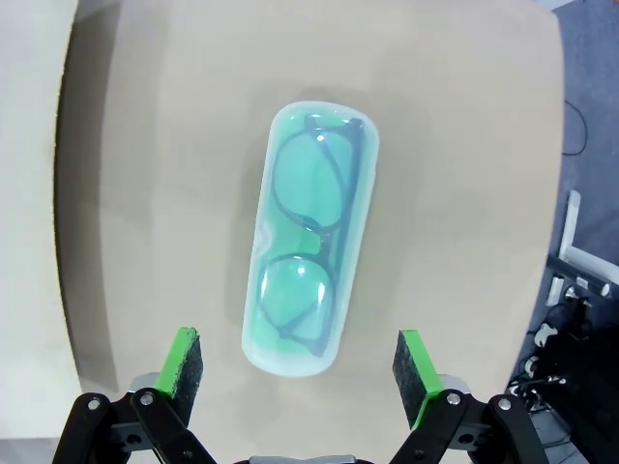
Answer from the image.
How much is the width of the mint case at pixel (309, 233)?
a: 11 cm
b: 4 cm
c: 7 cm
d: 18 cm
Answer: c
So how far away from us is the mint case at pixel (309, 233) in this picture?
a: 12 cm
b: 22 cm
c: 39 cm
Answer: b
